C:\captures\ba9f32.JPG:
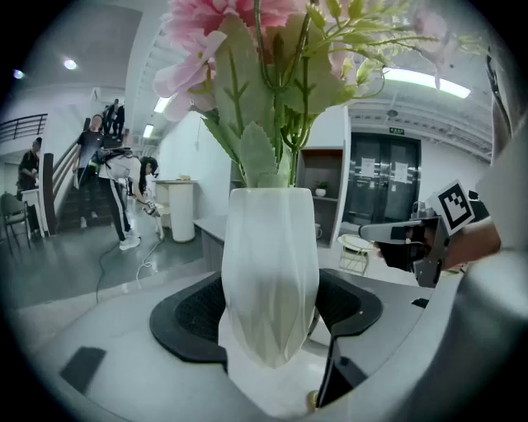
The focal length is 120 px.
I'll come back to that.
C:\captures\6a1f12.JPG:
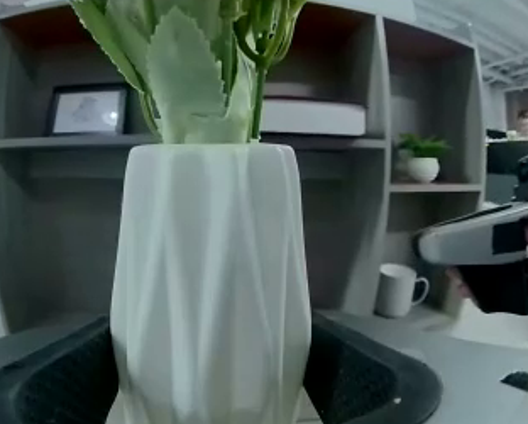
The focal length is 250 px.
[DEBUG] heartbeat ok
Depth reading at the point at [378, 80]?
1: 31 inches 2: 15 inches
2
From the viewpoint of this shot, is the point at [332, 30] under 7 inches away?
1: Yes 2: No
2
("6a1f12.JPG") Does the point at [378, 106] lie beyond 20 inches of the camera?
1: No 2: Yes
1
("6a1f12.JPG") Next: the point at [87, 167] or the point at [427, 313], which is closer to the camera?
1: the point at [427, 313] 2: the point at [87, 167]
2
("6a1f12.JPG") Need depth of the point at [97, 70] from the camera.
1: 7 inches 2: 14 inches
2
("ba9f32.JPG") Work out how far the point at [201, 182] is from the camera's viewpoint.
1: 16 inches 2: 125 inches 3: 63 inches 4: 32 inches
3
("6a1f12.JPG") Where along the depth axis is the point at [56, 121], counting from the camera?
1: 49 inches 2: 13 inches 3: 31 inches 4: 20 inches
2
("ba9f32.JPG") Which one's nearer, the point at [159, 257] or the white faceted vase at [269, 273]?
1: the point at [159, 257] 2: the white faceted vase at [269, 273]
2
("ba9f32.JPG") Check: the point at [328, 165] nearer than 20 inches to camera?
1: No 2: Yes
1
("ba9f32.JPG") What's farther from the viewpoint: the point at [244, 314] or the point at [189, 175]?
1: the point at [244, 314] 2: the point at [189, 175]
2
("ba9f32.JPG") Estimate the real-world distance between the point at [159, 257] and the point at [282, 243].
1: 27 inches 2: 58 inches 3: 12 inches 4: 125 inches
2
